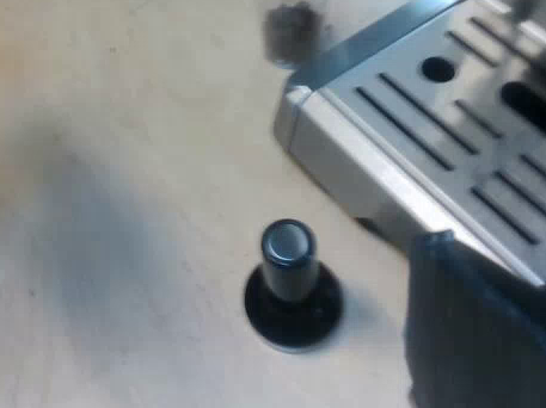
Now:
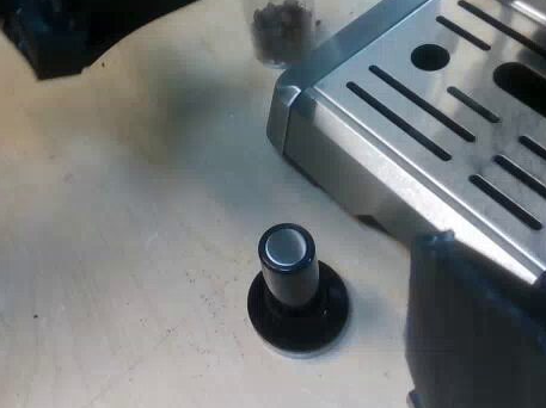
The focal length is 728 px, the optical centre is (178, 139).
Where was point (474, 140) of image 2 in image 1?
[478, 153]
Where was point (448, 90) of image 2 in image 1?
[455, 102]
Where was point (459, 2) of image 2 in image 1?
[469, 19]
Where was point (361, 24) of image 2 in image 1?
[374, 32]
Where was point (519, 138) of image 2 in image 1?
[521, 156]
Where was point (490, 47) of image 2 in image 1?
[497, 64]
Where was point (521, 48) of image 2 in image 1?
[526, 68]
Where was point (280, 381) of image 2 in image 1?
[269, 372]
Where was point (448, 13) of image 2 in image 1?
[458, 29]
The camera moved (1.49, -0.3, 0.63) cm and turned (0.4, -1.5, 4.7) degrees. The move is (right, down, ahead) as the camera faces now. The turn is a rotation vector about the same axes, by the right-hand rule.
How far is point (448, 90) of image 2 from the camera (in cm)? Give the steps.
In image 1: (455, 102)
Lens distortion: small
Without the rotation = (455, 102) rotated by (-0.4, 1.5, -4.7) degrees = (473, 83)
Shift in x = 473 − 448 = 25 px
Pixels from centre = 473 − 178 = 295 px
Depth = (focal length × move right − pixels from centre × move ahead) ÷ shift = (728 × 1.49 − 295 × 0.63) ÷ 25 = (1084.72 − 185.85) ÷ 25 = 898.87 ÷ 25 = 36.0 cm
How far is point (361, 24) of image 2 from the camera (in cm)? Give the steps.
In image 1: (374, 32)
Lens distortion: small
Without the rotation = (374, 32) rotated by (-0.4, 1.5, -4.7) degrees = (385, 20)
Shift in x = 385 − 361 = 24 px
Pixels from centre = 385 − 178 = 207 px
Depth = (focal length × move right − pixels from centre × move ahead) ÷ shift = (728 × 1.49 − 207 × 0.63) ÷ 24 = (1084.72 − 130.41) ÷ 24 = 954.31 ÷ 24 = 39.8 cm
